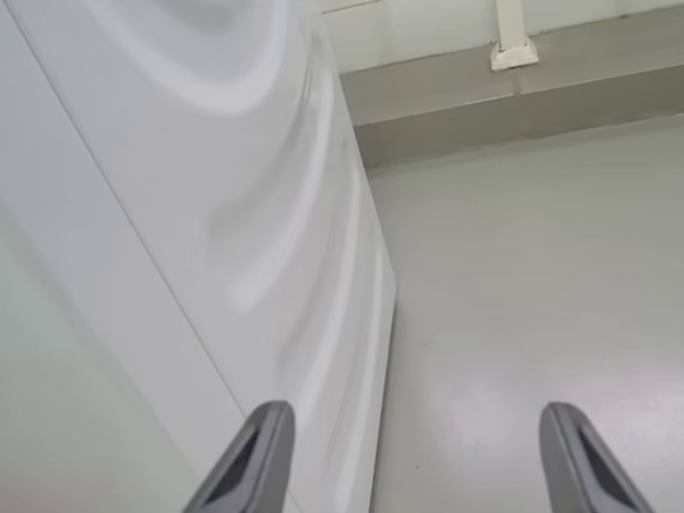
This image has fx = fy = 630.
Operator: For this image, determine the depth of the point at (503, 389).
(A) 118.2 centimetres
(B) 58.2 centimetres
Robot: B
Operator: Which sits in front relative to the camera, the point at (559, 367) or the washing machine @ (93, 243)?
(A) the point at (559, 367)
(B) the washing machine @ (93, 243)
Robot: B
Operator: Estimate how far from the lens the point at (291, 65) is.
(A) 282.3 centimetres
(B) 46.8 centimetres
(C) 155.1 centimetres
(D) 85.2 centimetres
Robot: B
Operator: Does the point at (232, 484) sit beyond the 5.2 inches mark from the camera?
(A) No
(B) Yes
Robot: A
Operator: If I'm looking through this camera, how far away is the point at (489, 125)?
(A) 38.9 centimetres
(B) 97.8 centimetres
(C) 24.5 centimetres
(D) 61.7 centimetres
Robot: B
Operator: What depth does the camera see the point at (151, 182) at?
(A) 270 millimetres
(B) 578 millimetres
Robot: A
